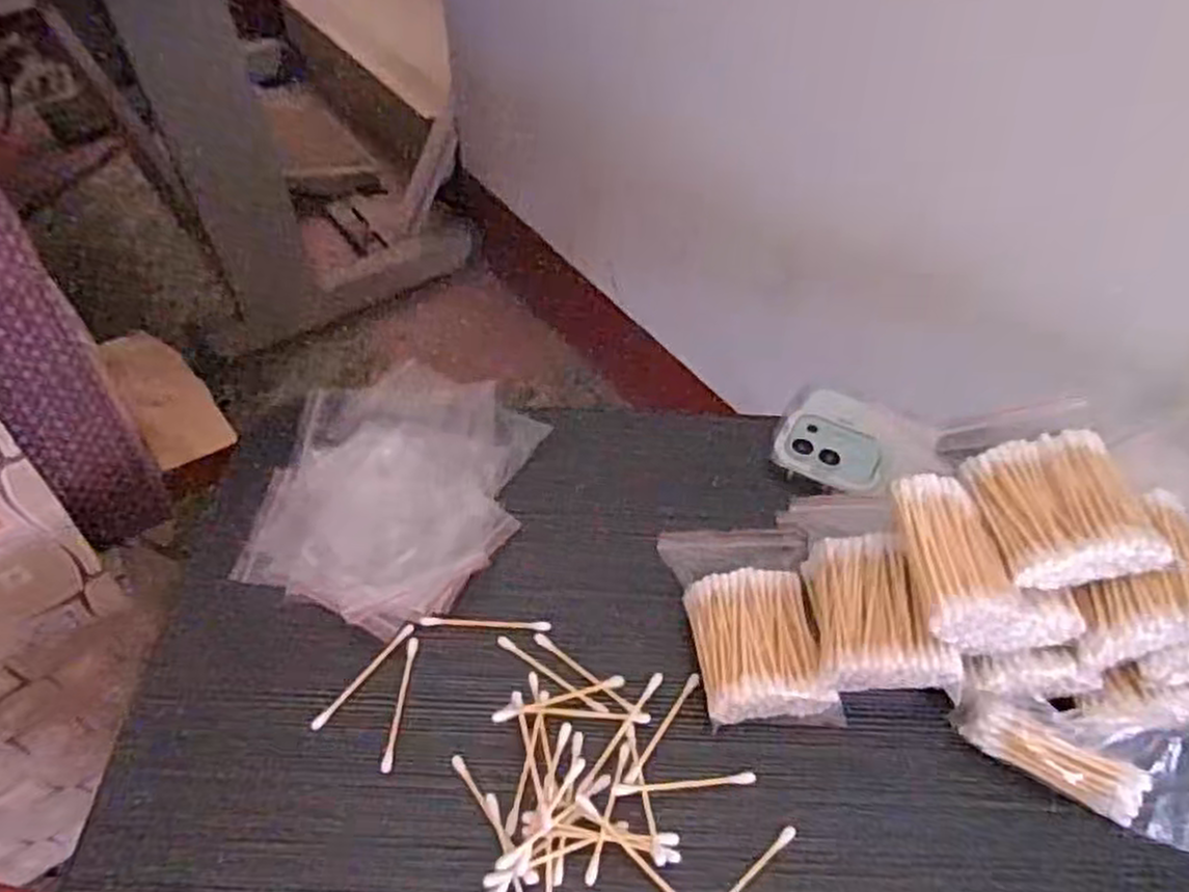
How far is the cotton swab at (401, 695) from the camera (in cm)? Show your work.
Edge pixels: (414, 634), (385, 775)
True span ≈ 7.3 cm
Apparent span = √((414 − 385)² + (775 − 634)²) = 144 px
Focal length ≈ 800 px
Distance from the camera = focal length × true span ÷ apparent span = 800 × 7.3 ÷ 144 = 40.6 cm
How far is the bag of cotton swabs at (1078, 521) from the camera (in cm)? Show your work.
Edge pixels: (1023, 440), (1101, 583)
True span ≈ 7.7 cm
Apparent span = √((1101 − 1023)² + (583 − 440)²) = 163 px
Distance from the camera = focal length × true span ÷ apparent span = 800 × 7.7 ÷ 163 = 37.8 cm
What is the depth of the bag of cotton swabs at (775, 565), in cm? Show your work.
Edge pixels: (726, 531), (773, 722)
True span ≈ 10.2 cm
Apparent span = √((773 − 726)² + (722 − 531)²) = 197 px
Distance from the camera = focal length × true span ÷ apparent span = 800 × 10.2 ÷ 197 = 41.4 cm
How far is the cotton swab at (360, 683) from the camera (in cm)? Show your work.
Edge pixels: (413, 628), (311, 730)
True span ≈ 7.5 cm
Apparent span = √((413 − 311)² + (730 − 628)²) = 144 px
Distance from the camera = focal length × true span ÷ apparent span = 800 × 7.5 ÷ 144 = 41.7 cm
